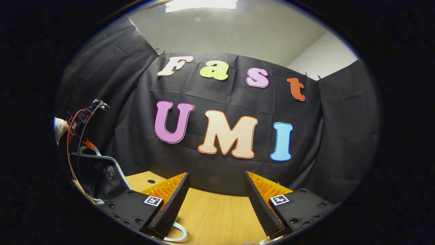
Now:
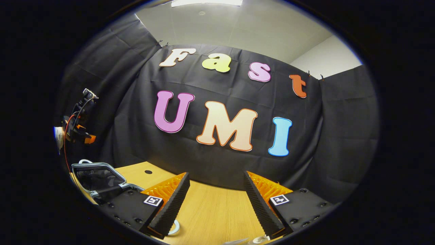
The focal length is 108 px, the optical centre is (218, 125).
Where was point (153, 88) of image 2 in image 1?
[152, 99]
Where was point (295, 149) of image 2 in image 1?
[297, 152]
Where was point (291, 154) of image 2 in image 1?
[293, 158]
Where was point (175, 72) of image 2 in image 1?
[173, 82]
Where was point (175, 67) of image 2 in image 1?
[173, 76]
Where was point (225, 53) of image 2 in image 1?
[222, 60]
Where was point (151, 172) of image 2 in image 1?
[153, 181]
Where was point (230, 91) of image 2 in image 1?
[229, 98]
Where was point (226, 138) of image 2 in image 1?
[228, 146]
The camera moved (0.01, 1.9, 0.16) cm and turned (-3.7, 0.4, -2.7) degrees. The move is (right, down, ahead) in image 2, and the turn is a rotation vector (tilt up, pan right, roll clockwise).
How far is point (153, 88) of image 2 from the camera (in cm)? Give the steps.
Match in image 1: (152, 99)
Lens distortion: too large to triangulate
Estimated depth ≈ 74.7 cm
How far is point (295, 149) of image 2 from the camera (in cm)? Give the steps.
Match in image 1: (297, 152)
Lens distortion: too large to triangulate
Estimated depth ≈ 67.4 cm
